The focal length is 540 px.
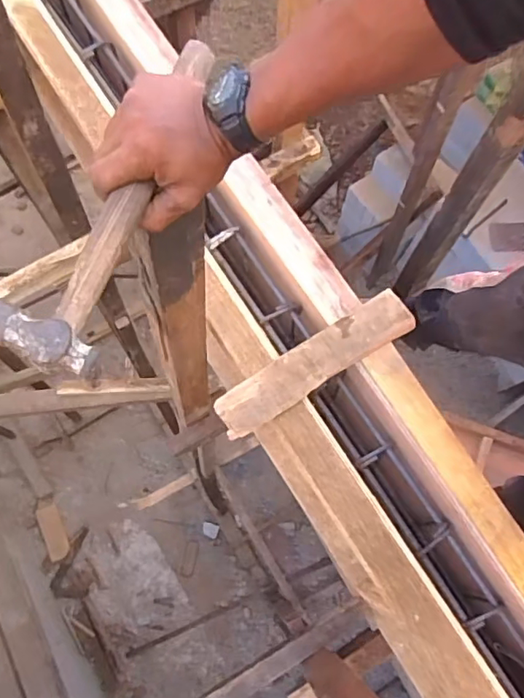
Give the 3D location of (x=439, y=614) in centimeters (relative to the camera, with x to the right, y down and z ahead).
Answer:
(25.7, 38.6, 76.0)

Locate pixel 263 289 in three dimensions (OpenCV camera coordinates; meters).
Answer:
(0.004, -0.117, 1.115)

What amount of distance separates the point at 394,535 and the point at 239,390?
323 mm

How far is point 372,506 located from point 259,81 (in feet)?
2.000

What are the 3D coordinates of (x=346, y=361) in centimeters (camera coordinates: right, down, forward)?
(13.4, 2.2, 86.1)

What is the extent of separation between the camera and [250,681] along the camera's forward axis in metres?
1.009

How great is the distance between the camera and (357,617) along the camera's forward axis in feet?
3.434

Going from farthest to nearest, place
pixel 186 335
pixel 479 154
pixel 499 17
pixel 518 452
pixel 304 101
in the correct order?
pixel 518 452 → pixel 479 154 → pixel 186 335 → pixel 304 101 → pixel 499 17

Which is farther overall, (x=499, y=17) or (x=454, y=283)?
(x=454, y=283)

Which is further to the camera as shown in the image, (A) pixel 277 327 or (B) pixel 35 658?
(B) pixel 35 658

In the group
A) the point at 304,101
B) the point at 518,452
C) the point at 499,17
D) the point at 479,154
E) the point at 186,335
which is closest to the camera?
the point at 499,17

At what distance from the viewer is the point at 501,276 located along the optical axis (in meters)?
0.855

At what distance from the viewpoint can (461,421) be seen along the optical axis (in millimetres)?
2084

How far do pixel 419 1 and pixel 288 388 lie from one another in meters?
0.586

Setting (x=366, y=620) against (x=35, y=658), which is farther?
(x=35, y=658)

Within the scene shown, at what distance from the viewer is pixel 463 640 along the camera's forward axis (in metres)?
0.757

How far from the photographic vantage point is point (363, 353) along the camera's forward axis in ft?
2.837

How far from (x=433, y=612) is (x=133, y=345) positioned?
1456 millimetres

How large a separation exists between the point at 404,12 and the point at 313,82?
81 mm

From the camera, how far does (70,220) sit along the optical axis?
124.7cm

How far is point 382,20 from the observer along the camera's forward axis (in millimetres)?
339

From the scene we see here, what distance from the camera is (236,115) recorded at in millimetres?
428

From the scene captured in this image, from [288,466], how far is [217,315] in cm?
41.9
